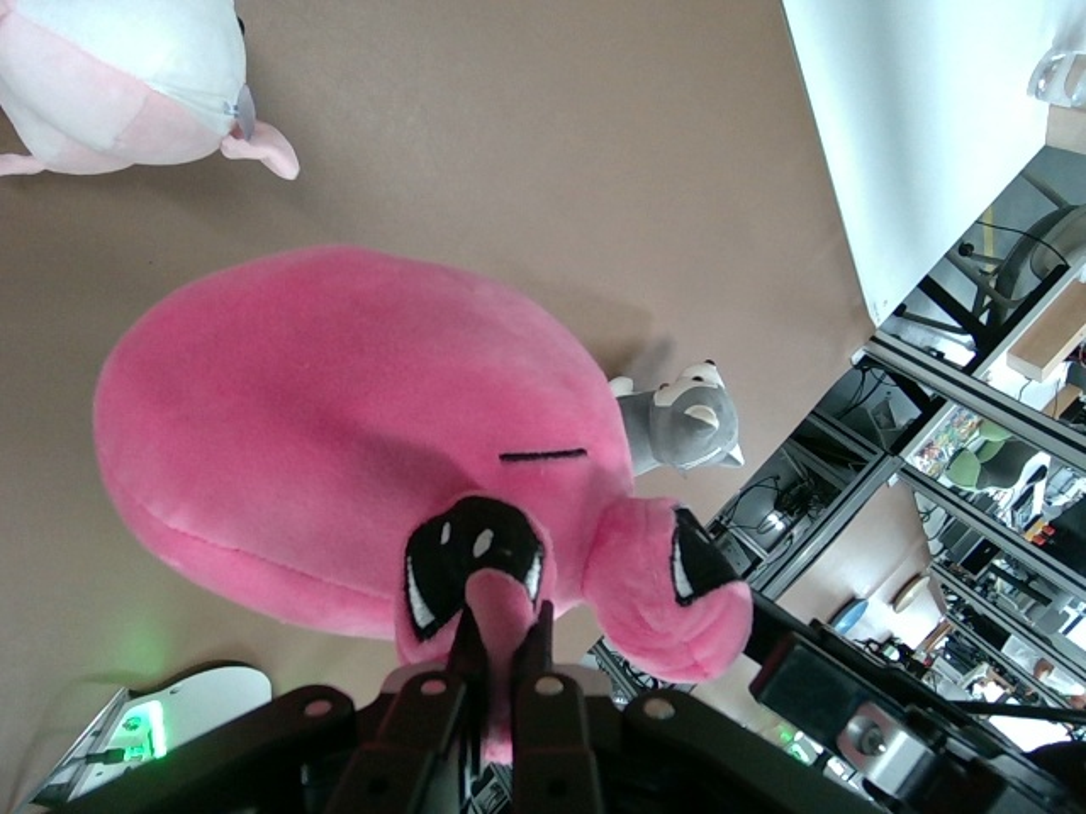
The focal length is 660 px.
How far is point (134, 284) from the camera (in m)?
0.477
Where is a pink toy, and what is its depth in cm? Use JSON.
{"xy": [363, 441], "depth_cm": 19.3}
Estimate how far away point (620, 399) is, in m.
0.830
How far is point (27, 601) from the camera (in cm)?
55.8
